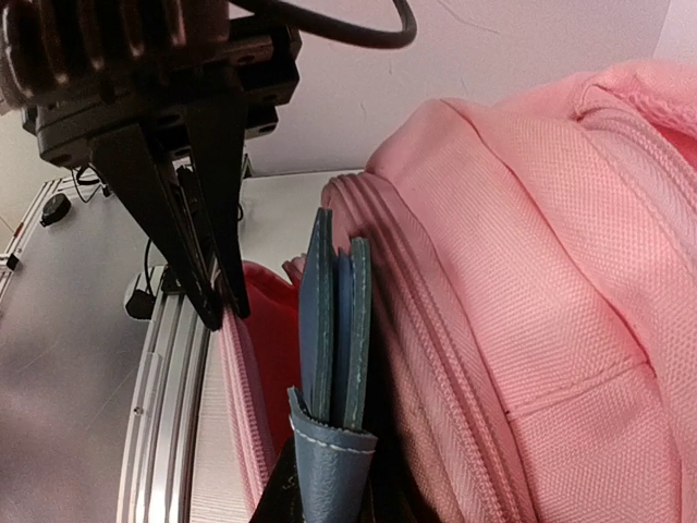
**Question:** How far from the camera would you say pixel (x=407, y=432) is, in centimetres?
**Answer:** 7.3cm

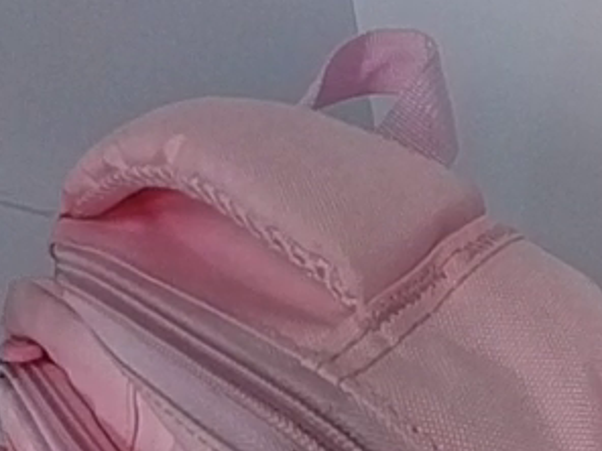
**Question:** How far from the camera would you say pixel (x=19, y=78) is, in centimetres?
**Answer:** 55.3cm

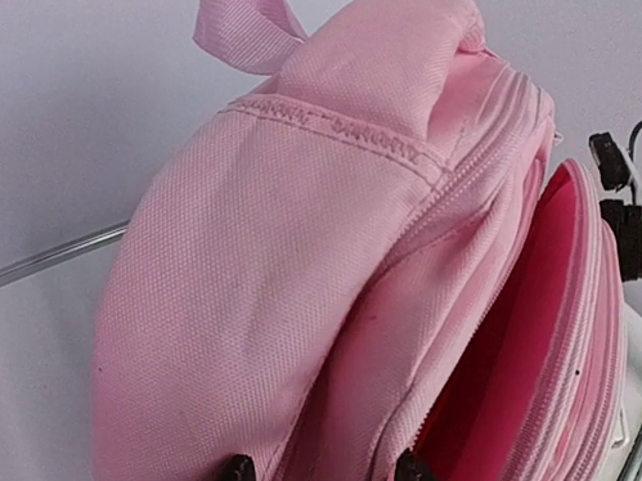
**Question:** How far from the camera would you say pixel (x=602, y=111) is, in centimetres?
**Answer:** 67.2cm

